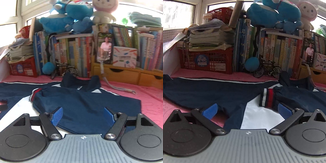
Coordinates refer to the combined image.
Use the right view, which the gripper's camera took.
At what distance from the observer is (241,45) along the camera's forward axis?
0.431m

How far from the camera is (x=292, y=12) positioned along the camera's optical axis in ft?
1.074

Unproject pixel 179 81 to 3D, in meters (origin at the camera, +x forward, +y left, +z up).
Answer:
(0.329, 0.274, -0.002)

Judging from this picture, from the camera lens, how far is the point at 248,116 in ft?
0.701

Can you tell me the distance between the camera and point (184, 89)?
0.944 feet

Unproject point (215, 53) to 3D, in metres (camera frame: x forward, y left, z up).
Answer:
(0.447, 0.148, 0.142)

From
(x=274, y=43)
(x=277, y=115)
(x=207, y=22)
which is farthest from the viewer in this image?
(x=274, y=43)

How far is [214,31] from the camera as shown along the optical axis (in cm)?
36.7

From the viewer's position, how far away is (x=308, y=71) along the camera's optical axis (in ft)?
1.315

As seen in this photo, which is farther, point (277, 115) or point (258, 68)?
point (258, 68)

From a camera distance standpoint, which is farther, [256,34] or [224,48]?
[256,34]

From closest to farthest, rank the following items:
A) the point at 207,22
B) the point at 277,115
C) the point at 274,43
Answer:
the point at 277,115 → the point at 207,22 → the point at 274,43

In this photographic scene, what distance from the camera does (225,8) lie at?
1.187ft

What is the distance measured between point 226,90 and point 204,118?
24.2 cm

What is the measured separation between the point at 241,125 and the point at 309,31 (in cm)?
57.6

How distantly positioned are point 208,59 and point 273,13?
0.414 metres

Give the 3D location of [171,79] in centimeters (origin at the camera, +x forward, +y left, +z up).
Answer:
(33.4, 33.6, 1.1)

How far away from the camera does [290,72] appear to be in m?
0.471

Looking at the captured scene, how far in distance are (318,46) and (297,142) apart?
607 mm

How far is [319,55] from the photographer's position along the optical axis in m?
0.373

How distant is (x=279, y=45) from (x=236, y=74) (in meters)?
0.273

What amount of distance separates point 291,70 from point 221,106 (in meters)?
0.415

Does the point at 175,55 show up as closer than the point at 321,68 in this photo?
No
